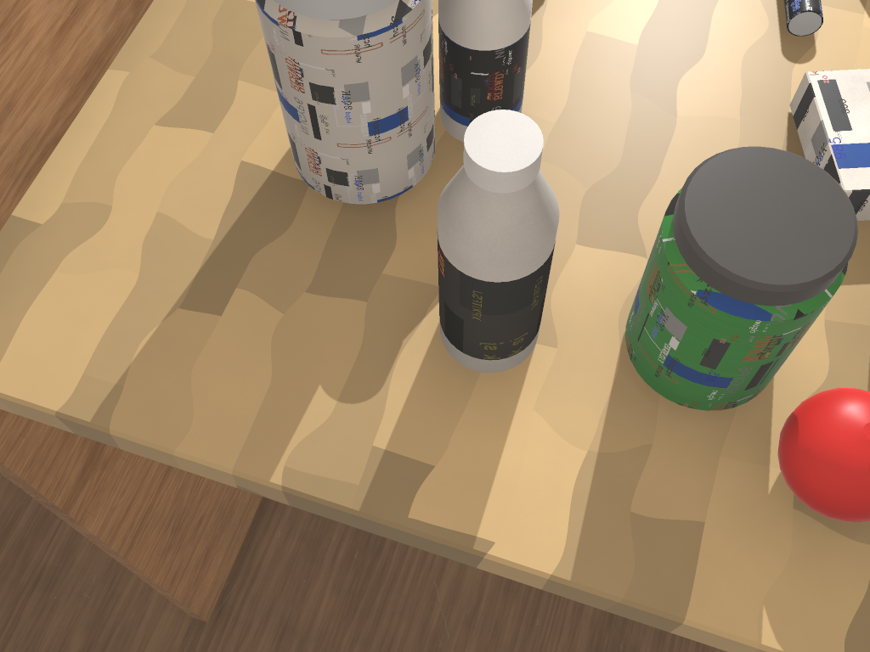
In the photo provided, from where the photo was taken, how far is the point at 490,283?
390mm

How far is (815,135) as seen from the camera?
1.679 ft

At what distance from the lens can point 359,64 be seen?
417 millimetres

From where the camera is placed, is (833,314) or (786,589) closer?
(786,589)

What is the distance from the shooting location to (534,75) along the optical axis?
56.2cm

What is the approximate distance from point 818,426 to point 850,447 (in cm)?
1.6

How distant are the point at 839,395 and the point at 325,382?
0.243 m

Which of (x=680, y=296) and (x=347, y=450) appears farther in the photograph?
(x=347, y=450)

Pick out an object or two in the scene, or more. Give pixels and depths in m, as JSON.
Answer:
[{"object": "bottle", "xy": [495, 244], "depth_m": 0.370}]

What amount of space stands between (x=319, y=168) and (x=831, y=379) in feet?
0.940

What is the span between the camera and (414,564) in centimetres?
109.5

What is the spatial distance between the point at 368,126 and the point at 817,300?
0.224 metres

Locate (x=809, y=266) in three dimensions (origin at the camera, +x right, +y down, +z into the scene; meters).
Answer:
(0.145, -0.023, 0.357)

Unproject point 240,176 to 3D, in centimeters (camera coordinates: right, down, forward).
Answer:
(-11.2, -8.6, 53.0)

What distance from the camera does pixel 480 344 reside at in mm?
442

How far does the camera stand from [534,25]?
0.582 m

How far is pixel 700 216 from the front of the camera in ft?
1.210

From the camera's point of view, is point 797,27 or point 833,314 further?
point 797,27
